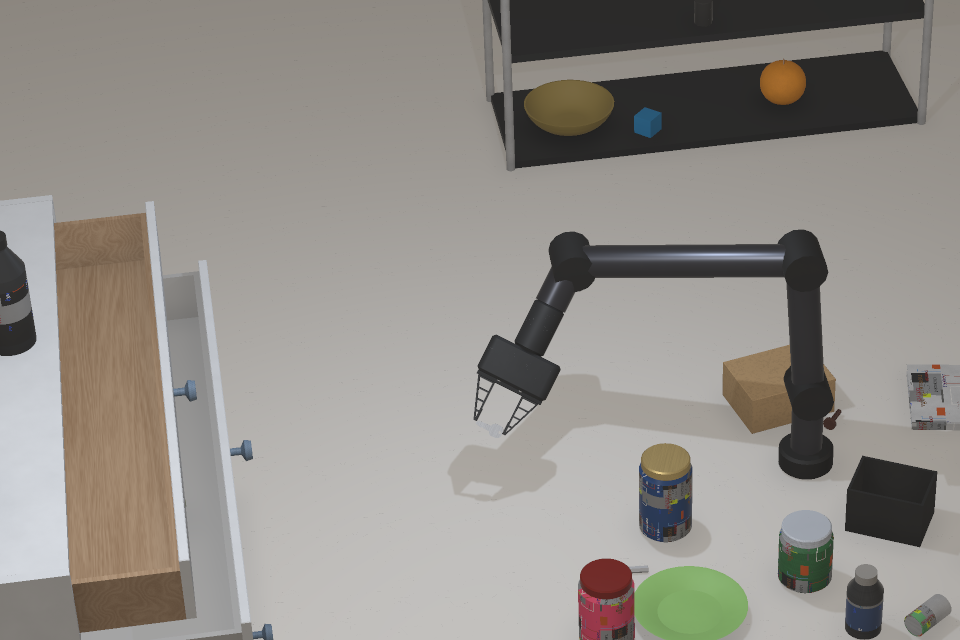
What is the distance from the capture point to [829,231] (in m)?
4.549

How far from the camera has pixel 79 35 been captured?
5160 millimetres

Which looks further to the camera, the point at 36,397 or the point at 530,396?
the point at 530,396

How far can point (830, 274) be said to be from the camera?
14.602 ft

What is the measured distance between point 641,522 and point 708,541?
0.099 meters

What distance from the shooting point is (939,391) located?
4.171 meters

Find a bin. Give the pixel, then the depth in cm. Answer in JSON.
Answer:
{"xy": [890, 501], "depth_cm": 387.9}

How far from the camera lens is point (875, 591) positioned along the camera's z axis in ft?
12.198

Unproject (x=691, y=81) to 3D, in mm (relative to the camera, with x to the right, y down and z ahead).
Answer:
(375, -423, 4921)

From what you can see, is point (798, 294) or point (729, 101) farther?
point (729, 101)

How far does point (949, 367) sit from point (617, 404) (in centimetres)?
50.9

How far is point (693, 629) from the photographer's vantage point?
378.0 centimetres

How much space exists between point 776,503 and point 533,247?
750mm

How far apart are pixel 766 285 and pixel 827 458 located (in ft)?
1.590

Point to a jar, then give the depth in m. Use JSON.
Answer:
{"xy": [805, 551], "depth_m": 3.788}

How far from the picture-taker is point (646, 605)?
3812 millimetres

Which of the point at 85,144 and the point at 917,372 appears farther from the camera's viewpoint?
the point at 85,144

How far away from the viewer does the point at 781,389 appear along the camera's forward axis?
4108 millimetres

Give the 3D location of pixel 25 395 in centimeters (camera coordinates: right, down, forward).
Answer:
(-55.3, 9.2, 337.8)
